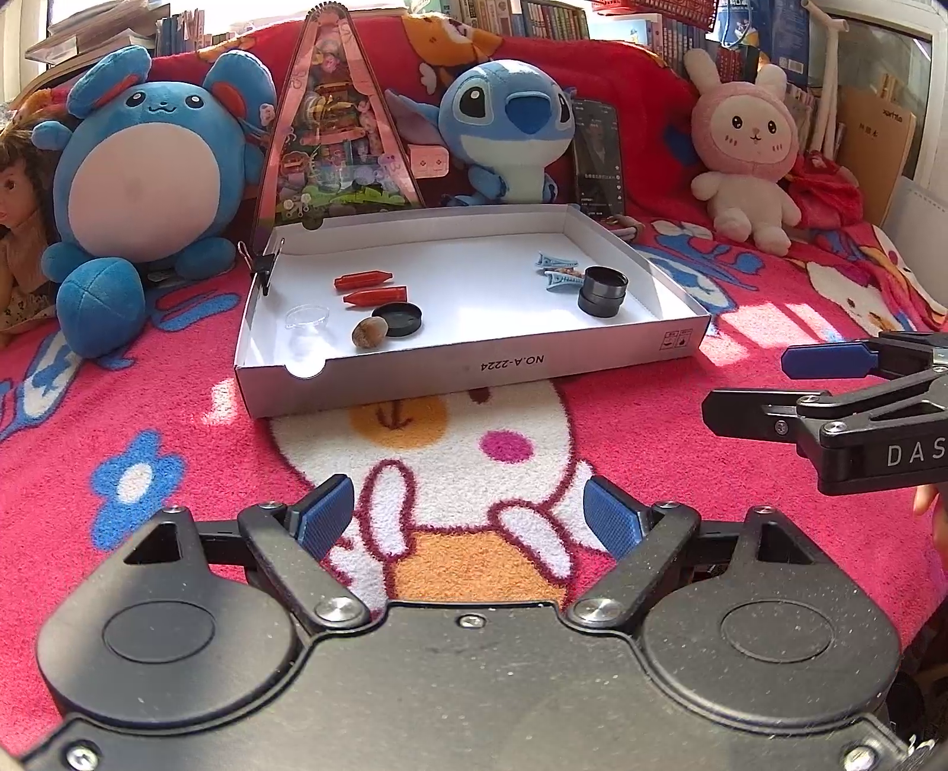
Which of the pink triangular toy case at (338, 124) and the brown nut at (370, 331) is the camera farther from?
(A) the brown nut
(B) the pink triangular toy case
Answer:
(B)
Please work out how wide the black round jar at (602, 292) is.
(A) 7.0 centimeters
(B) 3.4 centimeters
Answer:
(B)
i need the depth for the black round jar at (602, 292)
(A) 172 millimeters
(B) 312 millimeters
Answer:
(B)
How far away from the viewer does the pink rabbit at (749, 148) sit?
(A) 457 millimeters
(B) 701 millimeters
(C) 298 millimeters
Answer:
(A)
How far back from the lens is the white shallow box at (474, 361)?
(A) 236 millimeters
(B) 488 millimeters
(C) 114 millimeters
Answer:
(A)
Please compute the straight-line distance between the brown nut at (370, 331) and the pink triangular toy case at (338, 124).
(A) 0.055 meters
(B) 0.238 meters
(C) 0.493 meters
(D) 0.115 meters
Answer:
(B)
